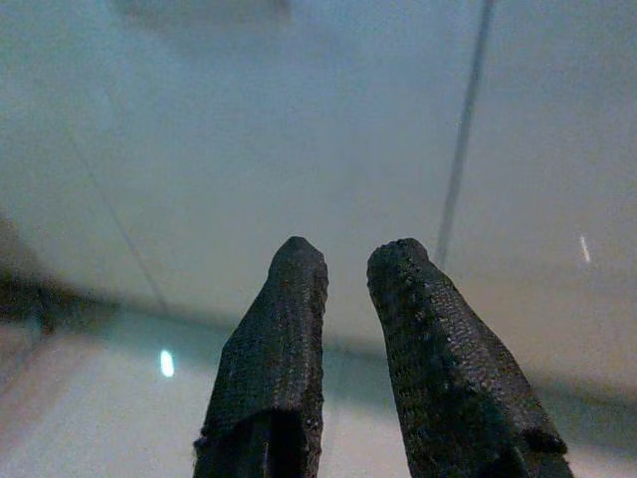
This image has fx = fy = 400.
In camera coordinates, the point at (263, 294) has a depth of 8 cm.
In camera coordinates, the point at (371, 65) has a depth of 39 cm.
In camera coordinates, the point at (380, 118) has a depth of 42 cm.
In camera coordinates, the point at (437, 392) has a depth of 6 cm.
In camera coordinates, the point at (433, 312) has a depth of 7 cm.
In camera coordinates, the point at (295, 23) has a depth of 38 cm.
